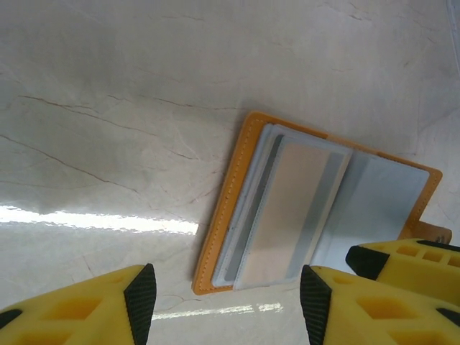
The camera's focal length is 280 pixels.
- fingertips to the wallet at (307,194) along approach axis: 7.3 cm
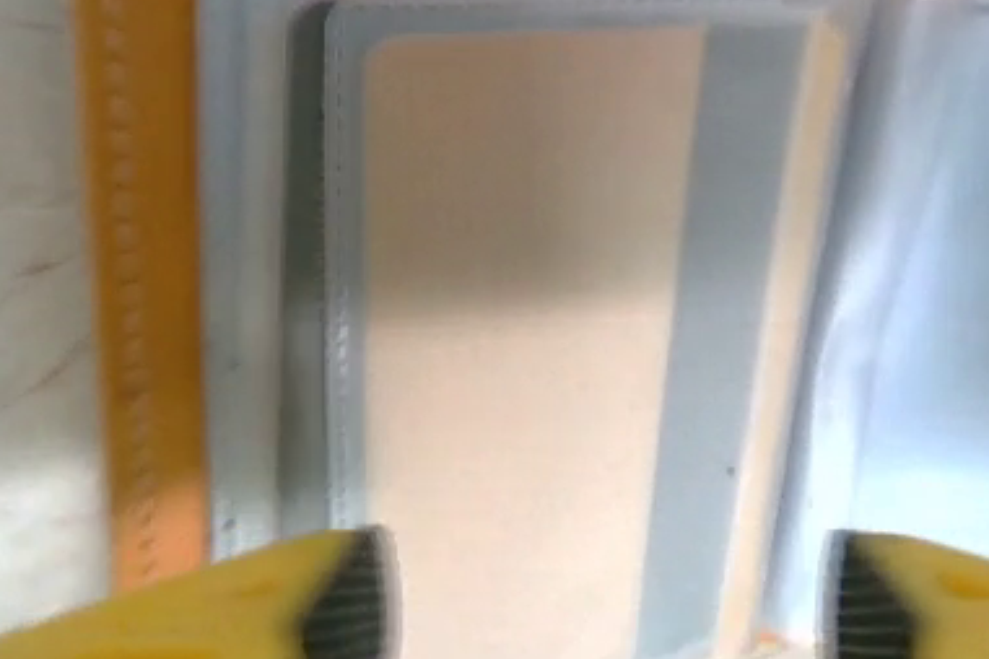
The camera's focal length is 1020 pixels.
- fingertips to the wallet at (619,260) along approach axis: 2.7 cm
